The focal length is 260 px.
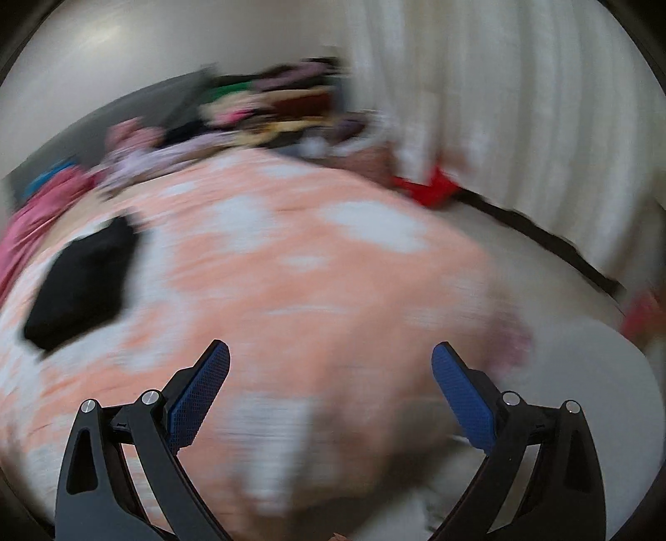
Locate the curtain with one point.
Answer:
[520,104]

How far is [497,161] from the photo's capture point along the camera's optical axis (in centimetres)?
96.6

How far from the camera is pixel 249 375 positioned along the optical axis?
0.167m

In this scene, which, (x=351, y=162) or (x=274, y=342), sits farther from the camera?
(x=351, y=162)

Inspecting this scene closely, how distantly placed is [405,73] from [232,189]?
1219mm

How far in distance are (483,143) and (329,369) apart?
52.49 inches

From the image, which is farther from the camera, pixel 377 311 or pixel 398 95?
pixel 398 95

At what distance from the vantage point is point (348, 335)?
0.624 ft

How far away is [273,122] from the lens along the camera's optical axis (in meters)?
1.473

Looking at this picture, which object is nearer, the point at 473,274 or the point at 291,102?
the point at 473,274

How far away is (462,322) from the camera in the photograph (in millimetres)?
211

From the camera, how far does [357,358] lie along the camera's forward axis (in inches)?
7.03

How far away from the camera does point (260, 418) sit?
14.5cm

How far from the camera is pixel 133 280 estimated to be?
0.241m

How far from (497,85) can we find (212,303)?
1399 millimetres

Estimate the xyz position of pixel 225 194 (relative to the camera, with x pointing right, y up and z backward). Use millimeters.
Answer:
(-191, 144, -419)

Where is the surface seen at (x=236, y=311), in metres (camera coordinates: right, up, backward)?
(-0.081, -0.032, -0.206)

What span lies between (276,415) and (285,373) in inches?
1.25
